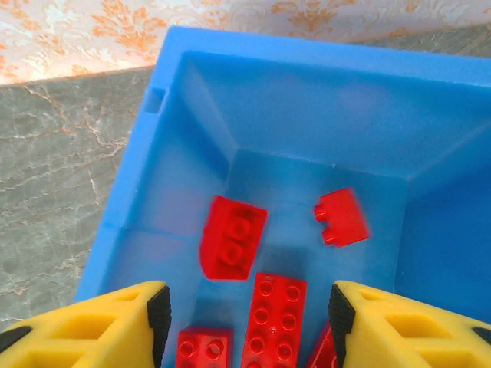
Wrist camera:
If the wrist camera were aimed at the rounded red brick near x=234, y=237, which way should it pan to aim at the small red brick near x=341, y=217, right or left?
Right.
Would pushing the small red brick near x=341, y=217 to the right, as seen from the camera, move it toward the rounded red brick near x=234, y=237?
No.
